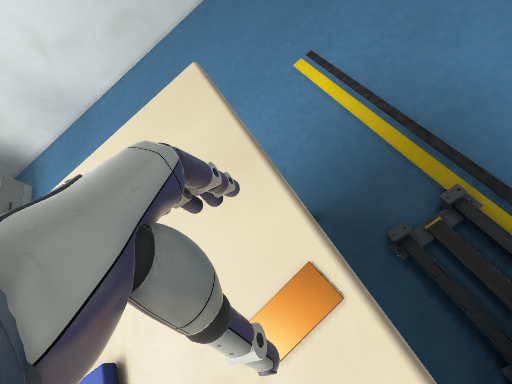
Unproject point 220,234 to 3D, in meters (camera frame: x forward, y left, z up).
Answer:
(0.375, 0.047, -0.056)

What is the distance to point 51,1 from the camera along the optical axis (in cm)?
222.1

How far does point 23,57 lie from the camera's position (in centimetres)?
238.1

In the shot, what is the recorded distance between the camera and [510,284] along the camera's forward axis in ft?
2.627

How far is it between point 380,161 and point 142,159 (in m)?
1.192

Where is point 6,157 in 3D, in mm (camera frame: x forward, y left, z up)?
(2855, 2495, 345)

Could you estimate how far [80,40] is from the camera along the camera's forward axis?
2465 millimetres

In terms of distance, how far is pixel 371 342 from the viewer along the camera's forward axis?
24.7 cm

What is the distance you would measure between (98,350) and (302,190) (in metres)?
1.233

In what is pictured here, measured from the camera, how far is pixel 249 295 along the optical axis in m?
0.319

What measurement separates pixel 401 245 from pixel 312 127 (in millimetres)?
698

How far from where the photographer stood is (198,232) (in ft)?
1.296

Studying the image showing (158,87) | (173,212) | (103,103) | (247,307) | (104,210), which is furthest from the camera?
(103,103)

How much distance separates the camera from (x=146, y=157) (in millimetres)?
116

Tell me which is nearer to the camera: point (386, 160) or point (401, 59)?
point (386, 160)

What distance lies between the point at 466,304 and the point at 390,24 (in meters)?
1.331

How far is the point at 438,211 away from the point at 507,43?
0.752 meters

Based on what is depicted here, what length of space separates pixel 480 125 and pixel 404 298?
686 millimetres

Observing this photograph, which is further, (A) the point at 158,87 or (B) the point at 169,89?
(A) the point at 158,87

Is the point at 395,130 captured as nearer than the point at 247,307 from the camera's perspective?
No

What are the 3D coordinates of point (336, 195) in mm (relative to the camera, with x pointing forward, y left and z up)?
(1193, -336, -15)

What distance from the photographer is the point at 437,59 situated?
123.6 cm

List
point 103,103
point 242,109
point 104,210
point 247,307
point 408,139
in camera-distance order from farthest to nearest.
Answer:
point 103,103 → point 242,109 → point 408,139 → point 247,307 → point 104,210
